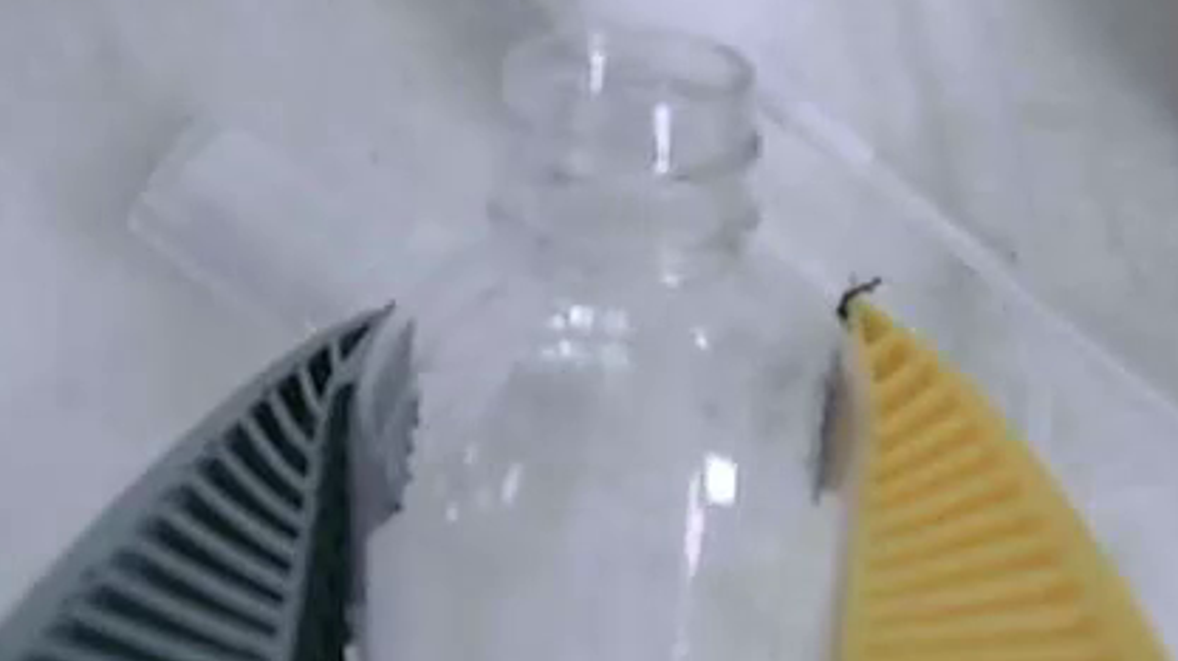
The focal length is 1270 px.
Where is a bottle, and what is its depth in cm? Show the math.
Pixel: (600, 569)
Edge pixels: (356, 423), (839, 435)
Size in pixels = √((839 − 356)² + (435 − 423)²) = 483 px
True size ≈ 5.0 cm
Distance from the camera = focal length × true size / size in pixels = 1270 × 5.0 / 483 = 13.1 cm
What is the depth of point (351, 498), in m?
0.128
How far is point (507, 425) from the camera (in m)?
0.131
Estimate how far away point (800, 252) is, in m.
0.146
